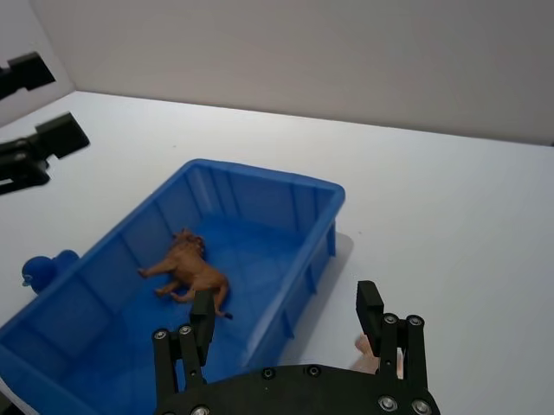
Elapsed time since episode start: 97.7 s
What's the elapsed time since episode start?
97.7 s
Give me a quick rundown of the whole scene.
A blue plastic bin sits on a white surface with a brown animal figure lying inside it. A small blue toy is outside the bin on the left, and a pinkish object is partly hidden behind the black gripper at the bottom. More black gripper-like parts poke in from the left edge.
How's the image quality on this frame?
A bit soft and dim, but the main objects are easy to make out.
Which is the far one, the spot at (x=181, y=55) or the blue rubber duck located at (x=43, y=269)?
the spot at (x=181, y=55)
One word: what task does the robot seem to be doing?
Sorting
